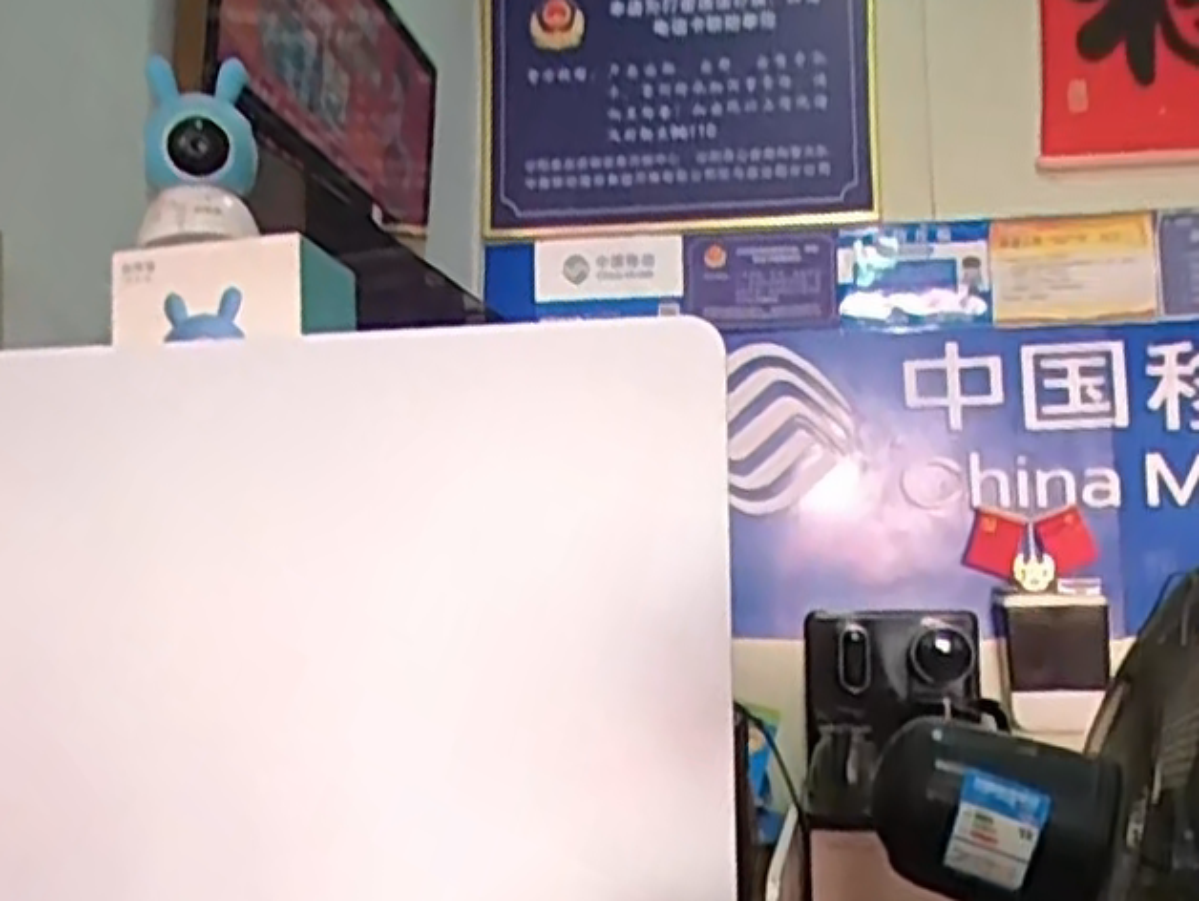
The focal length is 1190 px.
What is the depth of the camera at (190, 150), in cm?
77.2
